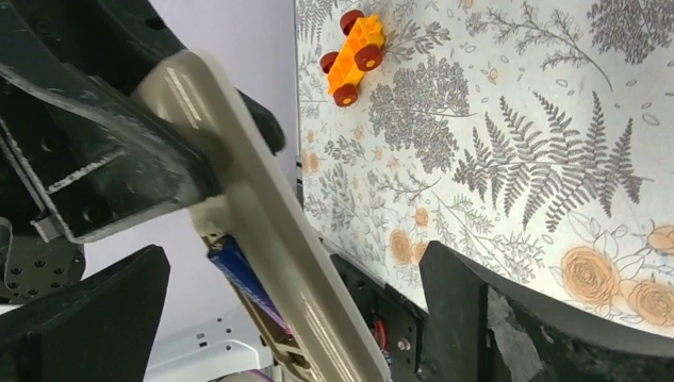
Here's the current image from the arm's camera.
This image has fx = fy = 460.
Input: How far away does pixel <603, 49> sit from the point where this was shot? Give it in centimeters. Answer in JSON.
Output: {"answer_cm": 29}
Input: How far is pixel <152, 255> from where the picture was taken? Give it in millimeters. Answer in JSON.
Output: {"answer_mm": 129}
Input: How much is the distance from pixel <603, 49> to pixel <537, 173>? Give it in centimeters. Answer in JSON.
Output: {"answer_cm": 9}
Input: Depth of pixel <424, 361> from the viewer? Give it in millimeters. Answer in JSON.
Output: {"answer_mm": 496}
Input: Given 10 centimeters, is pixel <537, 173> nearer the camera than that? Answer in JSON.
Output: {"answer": false}
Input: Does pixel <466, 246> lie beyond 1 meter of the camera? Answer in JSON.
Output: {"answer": false}
